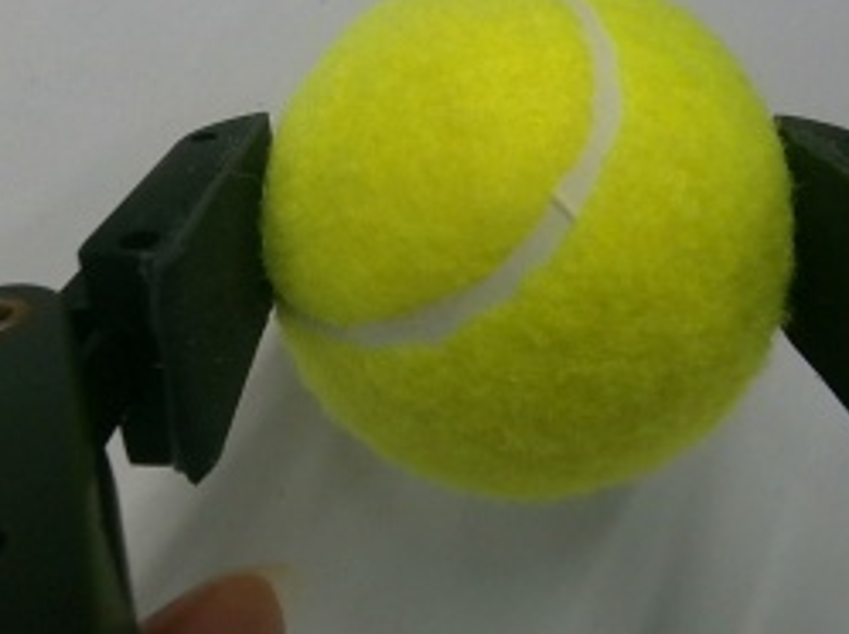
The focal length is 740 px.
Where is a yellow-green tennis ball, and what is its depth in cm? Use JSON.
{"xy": [526, 199], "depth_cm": 7.8}
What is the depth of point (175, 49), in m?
0.147
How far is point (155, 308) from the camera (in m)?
0.074
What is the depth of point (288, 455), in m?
0.123
